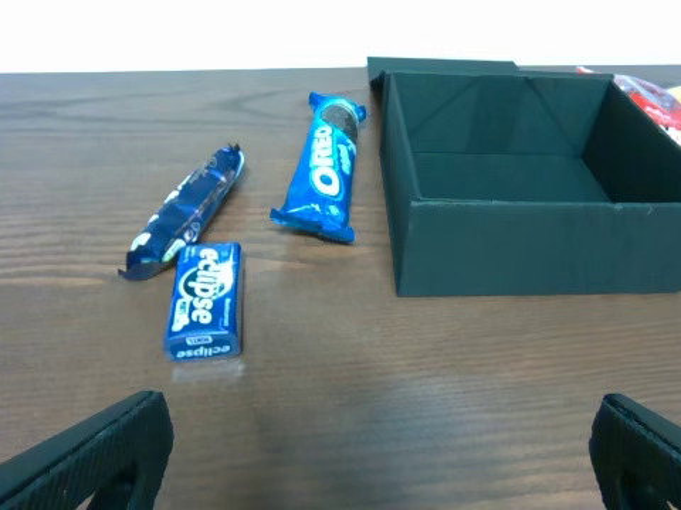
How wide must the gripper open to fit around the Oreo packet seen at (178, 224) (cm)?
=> 3.2 cm.
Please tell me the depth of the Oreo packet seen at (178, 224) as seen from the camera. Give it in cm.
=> 31.0 cm.
